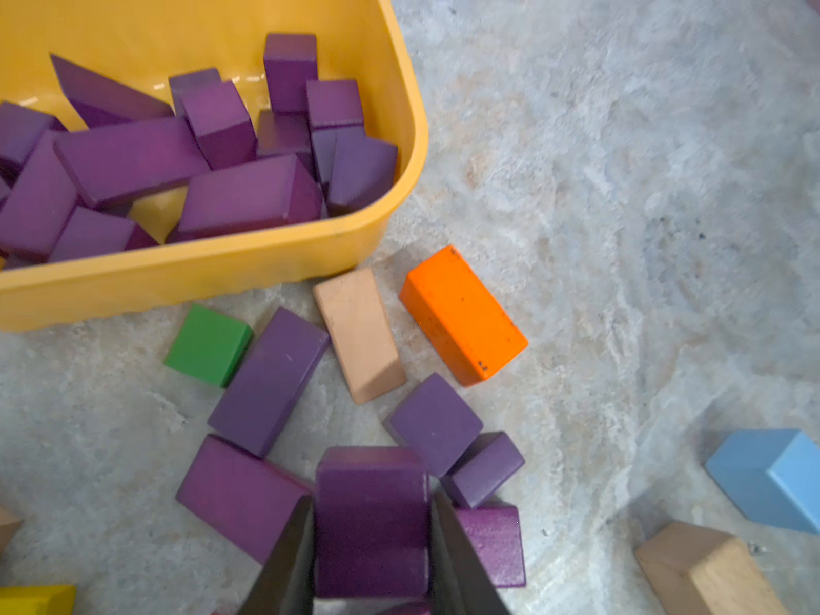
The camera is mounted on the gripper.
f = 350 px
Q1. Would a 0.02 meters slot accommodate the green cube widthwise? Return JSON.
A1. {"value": false}

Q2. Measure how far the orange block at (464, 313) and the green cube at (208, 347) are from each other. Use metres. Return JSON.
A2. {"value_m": 0.121}

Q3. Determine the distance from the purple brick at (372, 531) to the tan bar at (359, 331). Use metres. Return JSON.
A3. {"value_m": 0.094}

